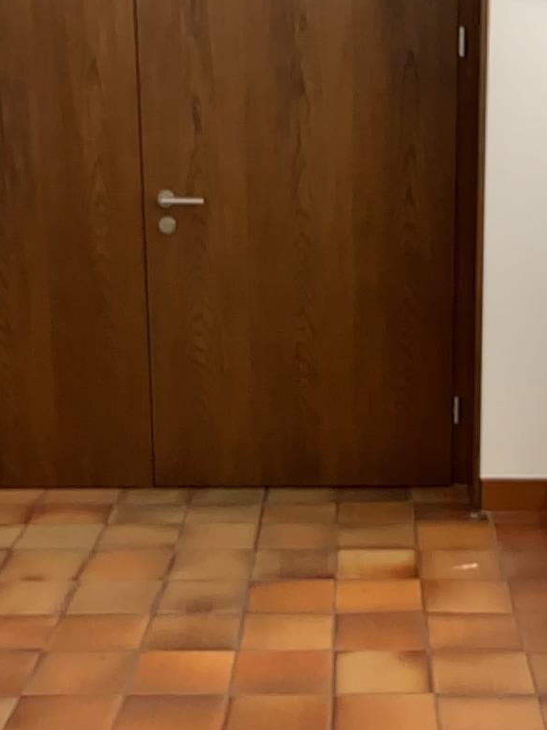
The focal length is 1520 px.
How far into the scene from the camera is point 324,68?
4.95 m

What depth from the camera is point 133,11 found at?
4.94m

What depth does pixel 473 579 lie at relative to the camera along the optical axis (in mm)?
4363

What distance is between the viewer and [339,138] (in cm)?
497

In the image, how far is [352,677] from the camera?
374 cm

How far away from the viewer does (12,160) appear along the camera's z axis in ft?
16.6

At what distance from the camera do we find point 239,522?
490 centimetres

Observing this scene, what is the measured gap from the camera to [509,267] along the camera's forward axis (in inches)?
188
